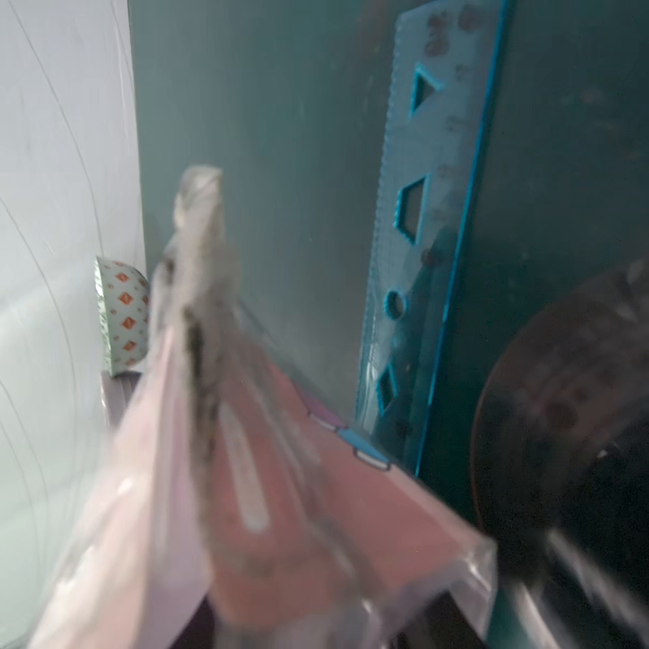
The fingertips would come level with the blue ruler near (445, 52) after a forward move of 4.4 cm.
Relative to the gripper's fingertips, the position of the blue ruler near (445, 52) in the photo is higher.
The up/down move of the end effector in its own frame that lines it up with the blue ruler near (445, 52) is 10.2 cm up.
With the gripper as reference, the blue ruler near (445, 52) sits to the right.
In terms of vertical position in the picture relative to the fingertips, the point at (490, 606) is further down.
